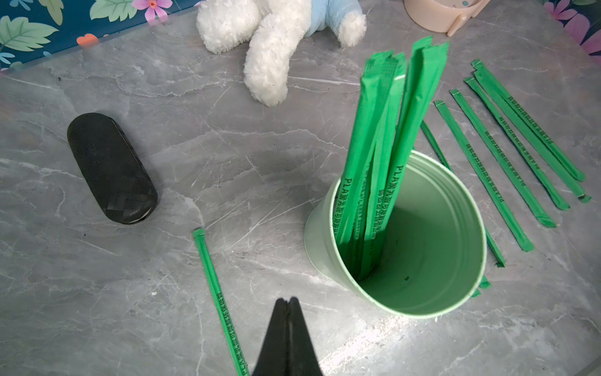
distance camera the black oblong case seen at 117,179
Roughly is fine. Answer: 26 cm, roughly.
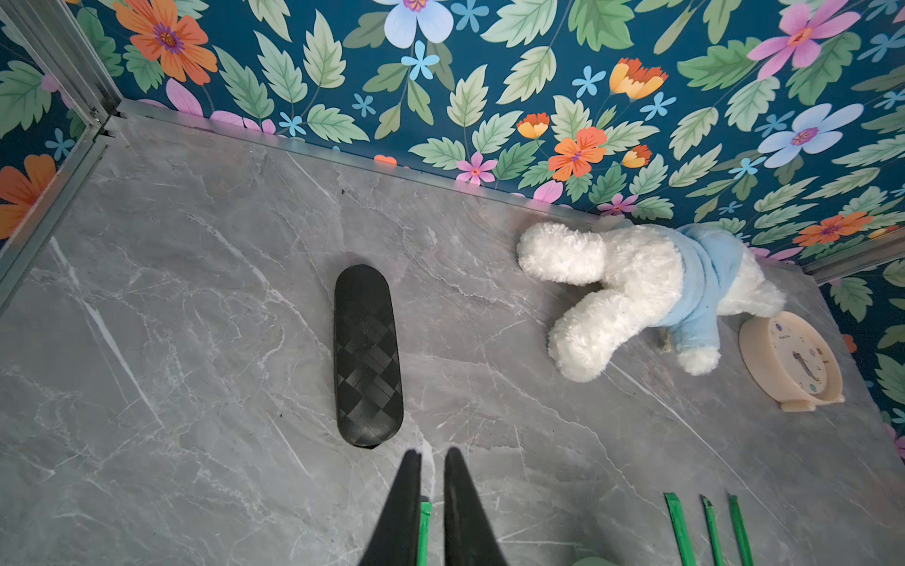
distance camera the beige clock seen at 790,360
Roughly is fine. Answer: 45 cm, roughly.
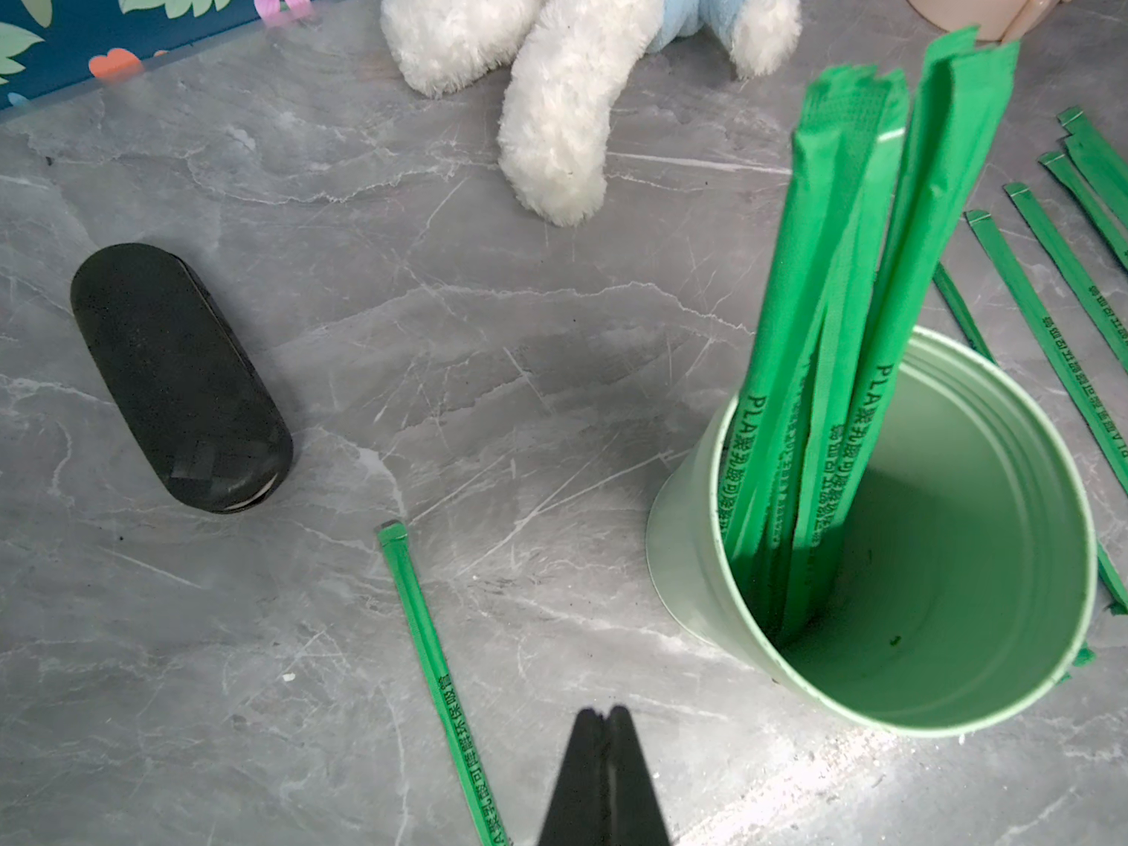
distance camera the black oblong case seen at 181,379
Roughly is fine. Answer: 26 cm, roughly.
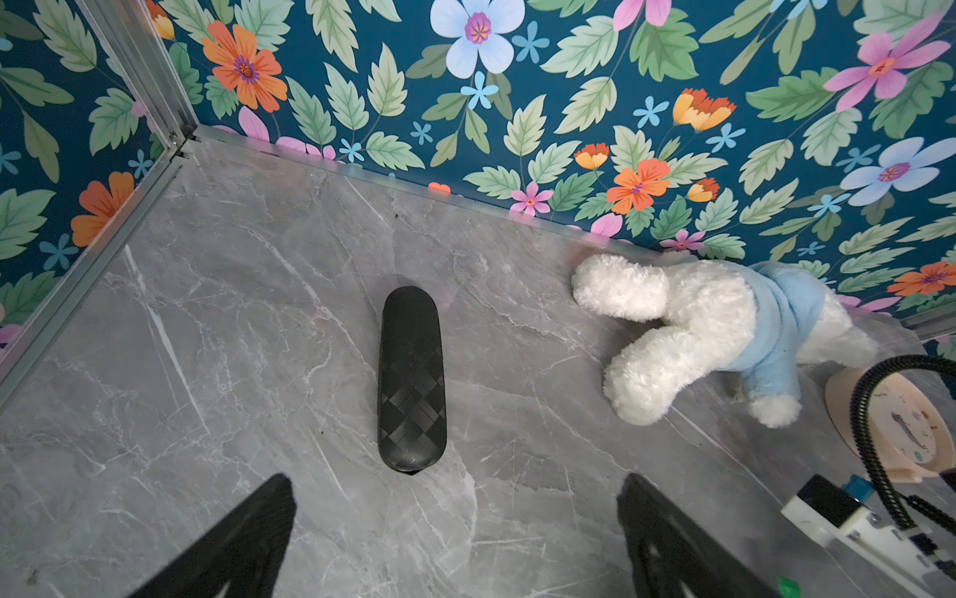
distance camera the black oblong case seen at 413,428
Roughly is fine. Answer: 29 cm, roughly.
